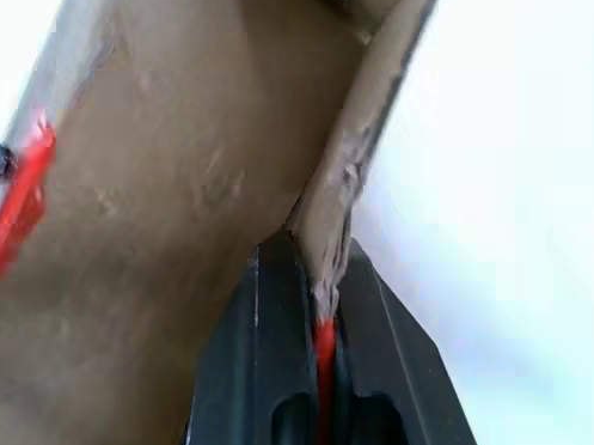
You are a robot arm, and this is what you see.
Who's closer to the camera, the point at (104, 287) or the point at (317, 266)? point at (317, 266)
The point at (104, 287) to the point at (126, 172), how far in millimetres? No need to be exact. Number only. 24
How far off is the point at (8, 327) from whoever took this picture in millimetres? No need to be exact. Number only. 87
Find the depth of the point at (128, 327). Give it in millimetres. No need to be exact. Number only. 96
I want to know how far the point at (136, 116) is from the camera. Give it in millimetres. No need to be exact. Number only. 94
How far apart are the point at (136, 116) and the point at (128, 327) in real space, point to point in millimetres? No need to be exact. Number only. 44
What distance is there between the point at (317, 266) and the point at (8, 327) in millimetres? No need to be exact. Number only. 62
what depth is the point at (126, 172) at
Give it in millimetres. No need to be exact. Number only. 94
